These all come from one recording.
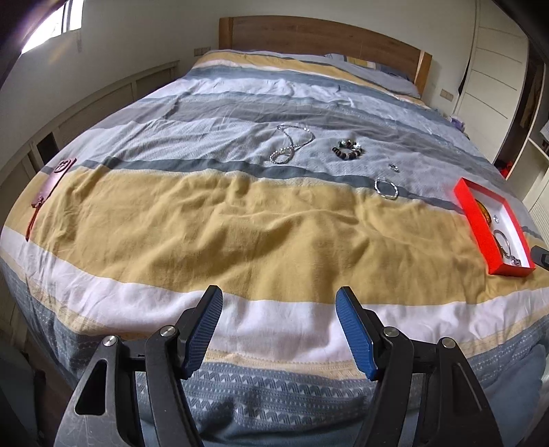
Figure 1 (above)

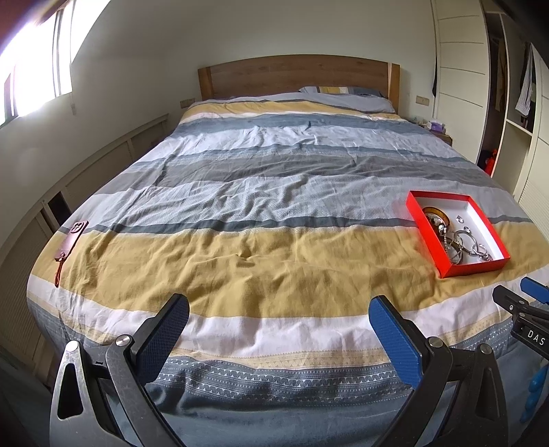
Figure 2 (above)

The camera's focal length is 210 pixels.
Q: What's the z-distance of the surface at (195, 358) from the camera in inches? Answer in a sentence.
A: The camera sees the surface at (195, 358) at a depth of 8.1 inches.
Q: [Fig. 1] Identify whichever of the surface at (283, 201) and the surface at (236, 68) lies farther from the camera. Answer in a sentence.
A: Of the surface at (283, 201) and the surface at (236, 68), the more distant from the viewpoint is the surface at (236, 68).
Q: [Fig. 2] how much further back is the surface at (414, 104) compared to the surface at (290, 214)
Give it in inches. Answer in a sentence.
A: The depth gap between the surface at (290, 214) and the farther surface at (414, 104) is 43.7 inches.
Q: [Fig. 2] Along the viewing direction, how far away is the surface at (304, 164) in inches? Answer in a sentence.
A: The depth of the surface at (304, 164) is 22.5 inches.
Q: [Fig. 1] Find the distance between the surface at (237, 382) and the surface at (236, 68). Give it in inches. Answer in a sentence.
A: Going straight from the surface at (237, 382) to the surface at (236, 68) covers 55.2 inches.
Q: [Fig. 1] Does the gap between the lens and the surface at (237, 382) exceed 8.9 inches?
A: no
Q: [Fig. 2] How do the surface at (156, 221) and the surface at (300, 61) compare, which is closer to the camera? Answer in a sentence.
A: Looking at the surface at (156, 221) and the surface at (300, 61), the camera sits closer to the surface at (156, 221).
